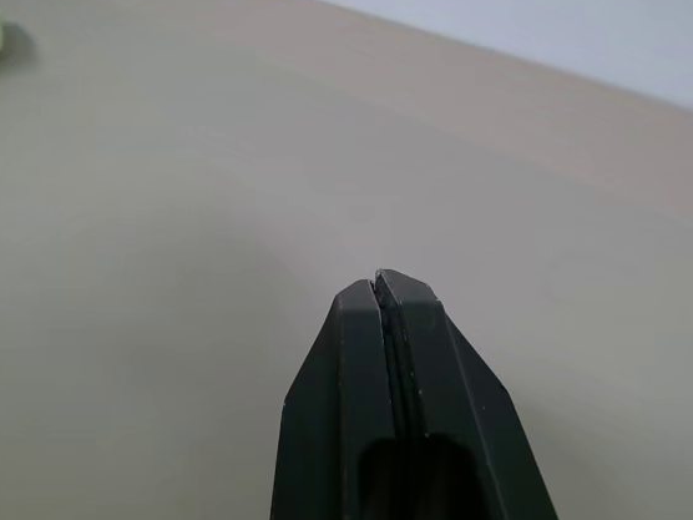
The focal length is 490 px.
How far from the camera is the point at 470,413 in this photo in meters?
0.061

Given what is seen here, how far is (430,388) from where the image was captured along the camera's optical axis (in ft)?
0.204

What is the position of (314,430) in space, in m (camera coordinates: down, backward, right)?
(0.021, -0.060, -0.004)

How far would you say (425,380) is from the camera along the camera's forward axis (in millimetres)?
63

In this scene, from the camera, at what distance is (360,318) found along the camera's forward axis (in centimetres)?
7.4

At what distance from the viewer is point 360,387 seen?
63 millimetres

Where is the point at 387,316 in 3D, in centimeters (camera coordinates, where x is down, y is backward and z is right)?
(0.9, -7.7, 0.6)

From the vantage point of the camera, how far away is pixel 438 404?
0.199 ft

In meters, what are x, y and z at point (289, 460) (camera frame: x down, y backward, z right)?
(0.024, -0.057, -0.007)

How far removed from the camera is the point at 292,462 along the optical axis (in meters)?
0.057

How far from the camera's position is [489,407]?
0.063 m

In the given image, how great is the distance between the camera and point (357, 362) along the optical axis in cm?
6.6
